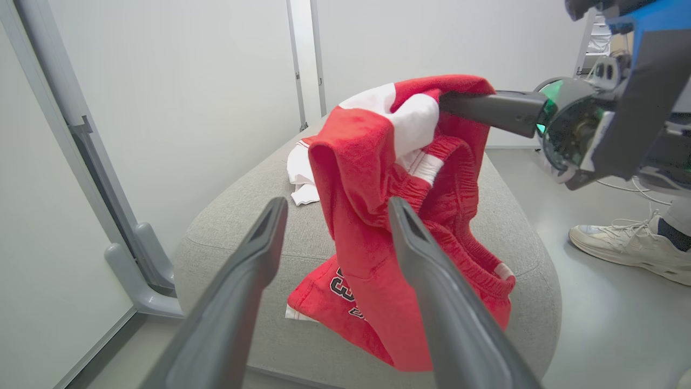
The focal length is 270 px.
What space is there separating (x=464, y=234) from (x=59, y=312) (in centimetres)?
68.8

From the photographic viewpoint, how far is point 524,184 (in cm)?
111.1

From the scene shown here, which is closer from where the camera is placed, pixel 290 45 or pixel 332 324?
pixel 332 324

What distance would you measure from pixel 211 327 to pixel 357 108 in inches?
4.95

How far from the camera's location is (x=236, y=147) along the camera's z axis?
0.947 meters

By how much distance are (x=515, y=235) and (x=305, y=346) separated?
0.312 m

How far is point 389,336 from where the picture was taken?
20.3 cm

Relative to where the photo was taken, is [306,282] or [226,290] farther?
[306,282]

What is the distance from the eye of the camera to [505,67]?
1119 millimetres

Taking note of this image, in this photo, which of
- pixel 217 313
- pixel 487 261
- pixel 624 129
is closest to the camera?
pixel 217 313

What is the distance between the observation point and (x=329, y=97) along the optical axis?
138.8 centimetres

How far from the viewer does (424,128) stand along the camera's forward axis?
154mm

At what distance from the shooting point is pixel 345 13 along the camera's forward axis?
45.94 inches

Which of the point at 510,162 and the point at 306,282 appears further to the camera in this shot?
the point at 510,162

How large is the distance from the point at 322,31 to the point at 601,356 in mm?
1438

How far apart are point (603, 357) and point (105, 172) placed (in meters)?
1.057

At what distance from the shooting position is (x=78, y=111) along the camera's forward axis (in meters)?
0.469

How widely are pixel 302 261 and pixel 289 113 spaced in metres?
1.126

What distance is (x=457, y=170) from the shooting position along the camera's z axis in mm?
201

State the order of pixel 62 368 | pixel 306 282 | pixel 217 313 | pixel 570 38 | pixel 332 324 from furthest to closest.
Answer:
pixel 570 38
pixel 62 368
pixel 306 282
pixel 332 324
pixel 217 313

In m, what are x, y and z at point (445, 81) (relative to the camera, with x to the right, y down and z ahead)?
(0.062, -0.065, 0.162)

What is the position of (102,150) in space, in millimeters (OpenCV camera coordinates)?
(-494, -73, 515)

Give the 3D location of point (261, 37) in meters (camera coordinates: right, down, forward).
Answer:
(-0.343, -0.605, 1.053)
